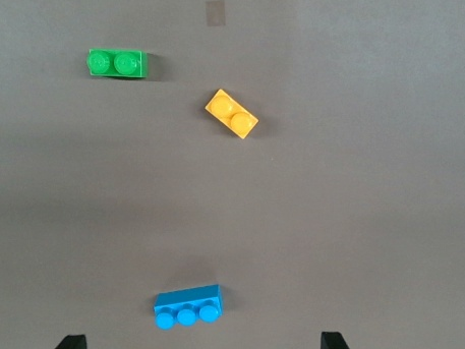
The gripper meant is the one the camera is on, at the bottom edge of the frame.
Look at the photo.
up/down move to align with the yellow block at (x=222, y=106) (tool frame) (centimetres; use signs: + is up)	14
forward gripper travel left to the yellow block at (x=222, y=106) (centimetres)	33
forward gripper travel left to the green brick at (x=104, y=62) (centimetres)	32
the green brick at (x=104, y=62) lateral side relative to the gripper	left
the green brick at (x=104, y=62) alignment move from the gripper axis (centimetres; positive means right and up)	(-14, 19)
